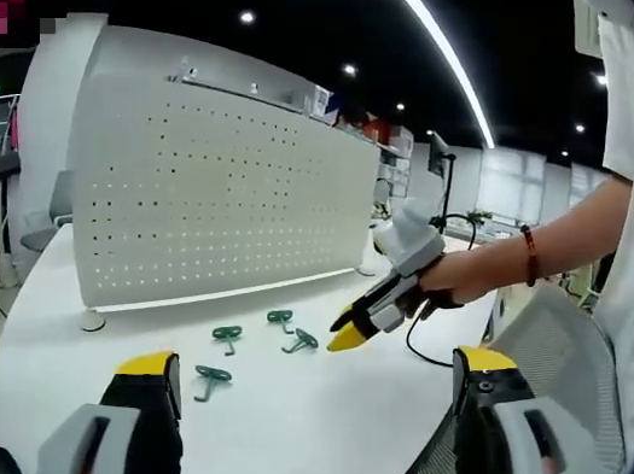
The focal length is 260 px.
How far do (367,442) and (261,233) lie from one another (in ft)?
1.323

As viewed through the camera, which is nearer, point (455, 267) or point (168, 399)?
point (168, 399)

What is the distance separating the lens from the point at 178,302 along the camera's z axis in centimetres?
40.1

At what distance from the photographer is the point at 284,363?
0.310 m

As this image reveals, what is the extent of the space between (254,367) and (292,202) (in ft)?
1.117

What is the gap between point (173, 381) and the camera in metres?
0.081

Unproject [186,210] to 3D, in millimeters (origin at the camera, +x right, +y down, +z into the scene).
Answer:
(-212, -43, 376)

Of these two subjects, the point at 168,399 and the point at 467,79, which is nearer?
the point at 168,399

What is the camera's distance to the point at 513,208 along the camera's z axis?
4.482 metres

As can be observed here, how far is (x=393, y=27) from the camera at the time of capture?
6.824 ft

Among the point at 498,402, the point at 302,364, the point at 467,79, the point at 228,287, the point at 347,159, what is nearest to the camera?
the point at 498,402

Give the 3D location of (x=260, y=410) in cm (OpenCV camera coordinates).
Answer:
(-6.0, 18.6, 22.2)

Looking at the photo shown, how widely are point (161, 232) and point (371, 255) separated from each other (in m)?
0.763

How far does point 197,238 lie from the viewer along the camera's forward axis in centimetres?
40.1

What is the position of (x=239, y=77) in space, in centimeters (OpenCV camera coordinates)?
(-94.1, -195.8, 259.2)

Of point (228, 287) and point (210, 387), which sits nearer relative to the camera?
point (210, 387)

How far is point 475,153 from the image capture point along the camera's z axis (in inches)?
192.58

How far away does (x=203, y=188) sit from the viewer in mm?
387

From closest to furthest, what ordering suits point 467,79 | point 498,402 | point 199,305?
point 498,402 → point 199,305 → point 467,79

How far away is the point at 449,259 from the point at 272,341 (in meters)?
0.270

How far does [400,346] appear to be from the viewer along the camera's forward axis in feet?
1.245

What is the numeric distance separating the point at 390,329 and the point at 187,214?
346 millimetres

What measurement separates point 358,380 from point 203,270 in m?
0.315
